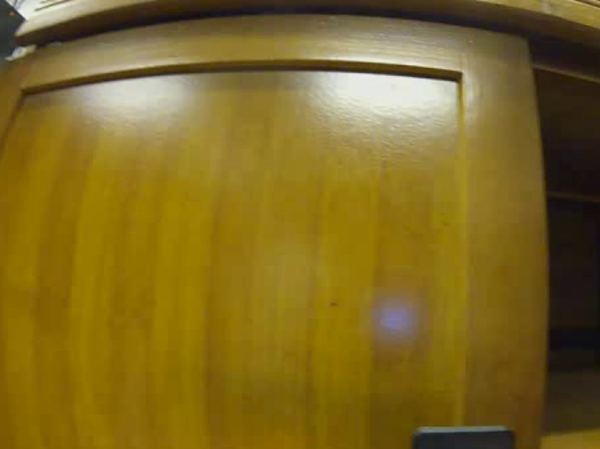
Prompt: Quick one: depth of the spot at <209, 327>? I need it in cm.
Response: Around 14.1 cm.

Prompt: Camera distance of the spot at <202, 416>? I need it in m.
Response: Estimated at 0.134 m.

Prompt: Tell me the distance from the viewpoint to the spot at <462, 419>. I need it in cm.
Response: Approximately 12.4 cm.

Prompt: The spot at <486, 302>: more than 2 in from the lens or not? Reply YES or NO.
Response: YES

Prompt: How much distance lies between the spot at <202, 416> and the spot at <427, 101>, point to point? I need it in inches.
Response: ~6.1 in

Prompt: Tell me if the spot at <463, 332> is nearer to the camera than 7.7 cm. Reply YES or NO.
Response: NO

